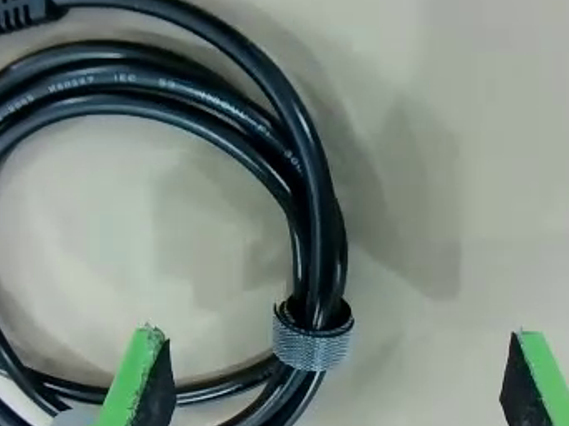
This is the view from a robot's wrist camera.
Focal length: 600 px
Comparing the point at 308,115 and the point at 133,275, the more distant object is the point at 133,275.
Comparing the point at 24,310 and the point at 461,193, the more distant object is the point at 24,310.
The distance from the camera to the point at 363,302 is 0.173 metres.
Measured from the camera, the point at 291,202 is 0.151 metres away.
